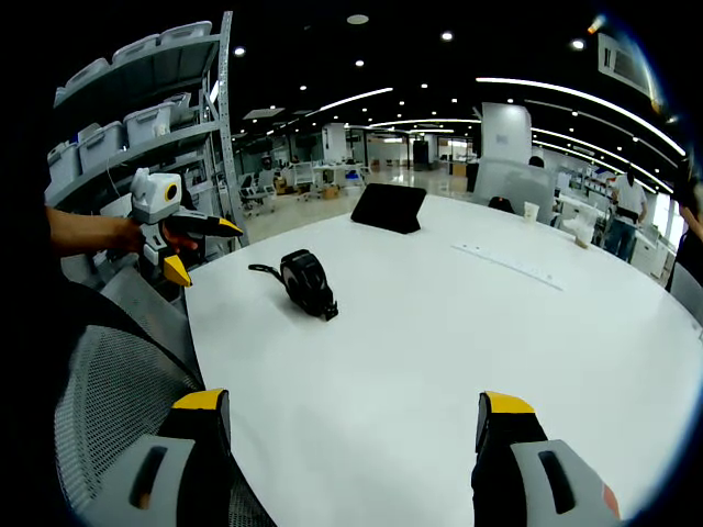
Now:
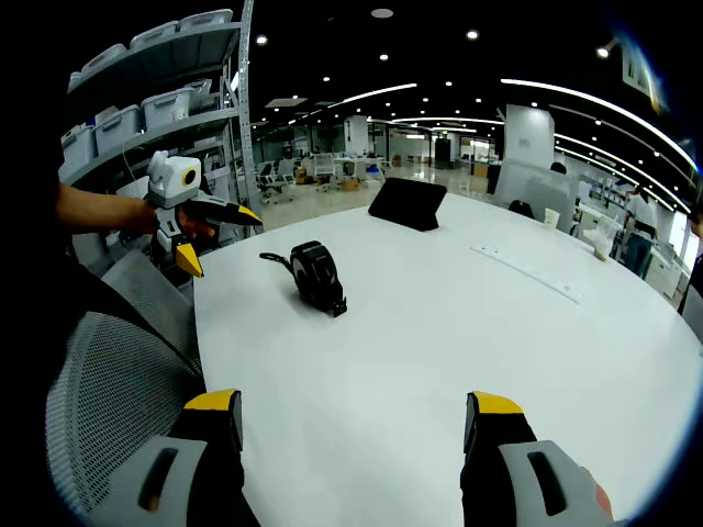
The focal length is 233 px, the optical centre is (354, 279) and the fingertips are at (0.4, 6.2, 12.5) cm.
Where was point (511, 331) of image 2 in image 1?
[498, 322]
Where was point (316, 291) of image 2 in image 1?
[308, 297]
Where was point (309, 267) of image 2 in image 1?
[299, 274]
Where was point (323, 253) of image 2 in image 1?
[312, 260]
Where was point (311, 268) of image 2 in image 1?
[301, 275]
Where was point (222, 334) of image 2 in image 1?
[218, 345]
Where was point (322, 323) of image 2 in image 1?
[314, 328]
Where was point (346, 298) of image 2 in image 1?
[336, 302]
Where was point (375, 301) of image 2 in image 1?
[365, 304]
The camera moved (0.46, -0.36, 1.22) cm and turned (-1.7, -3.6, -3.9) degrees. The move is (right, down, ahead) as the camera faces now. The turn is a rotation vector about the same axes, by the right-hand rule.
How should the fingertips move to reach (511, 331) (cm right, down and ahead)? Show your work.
Match in image 1: (498, 322)
Lens distortion: too large to triangulate
Depth ≈ 27.3 cm
Right of the camera ≈ 22.5 cm
Down from the camera ≈ 7.4 cm
From the fingertips = (right, down, depth) − fingertips = (22.5, 7.4, 27.3) − (0.4, 6.2, 12.5) = (22.1, 1.2, 14.8) cm
Between the fingers? no
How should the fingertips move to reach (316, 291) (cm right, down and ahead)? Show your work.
Match in image 1: (308, 297)
Lens distortion: small
Without the rotation = (308, 297) rotated by (1.7, 3.6, 3.9) degrees = (322, 287)
Disparity in x = 322 − 316 = 6 px, too small to triangulate
Depth ≈ 31.9 cm
Right of the camera = (x − centre x) × depth / focal length = (316 − 354) × 31.9 / 233 = -5.2 cm
Down from the camera = (y − centre y) × depth / focal length = (291 − 279) × 31.9 / 233 = 1.6 cm
From the fingertips = (right, down, depth) − fingertips = (-5.2, 1.6, 31.9) − (0.4, 6.2, 12.5) = (-5.6, -4.6, 19.4) cm
Between the fingers? no
